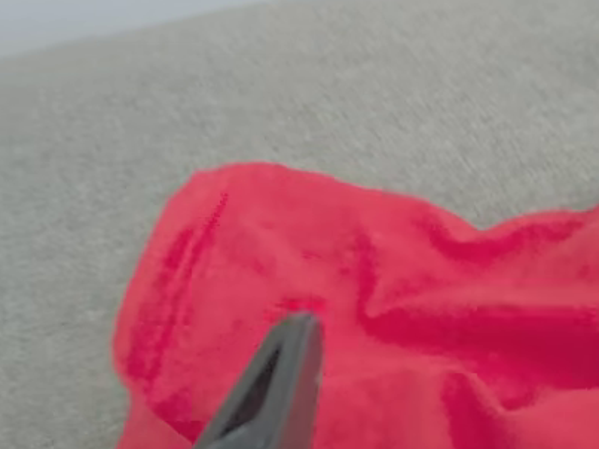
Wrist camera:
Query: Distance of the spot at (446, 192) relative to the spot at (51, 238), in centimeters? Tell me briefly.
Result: Just about 13.7 cm.
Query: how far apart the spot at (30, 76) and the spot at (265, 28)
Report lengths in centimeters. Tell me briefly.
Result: 10.2 cm or so.
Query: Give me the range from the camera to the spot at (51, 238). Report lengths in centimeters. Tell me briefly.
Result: 27.6 cm or so.
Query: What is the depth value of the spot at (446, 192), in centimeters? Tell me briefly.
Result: About 26.2 cm.
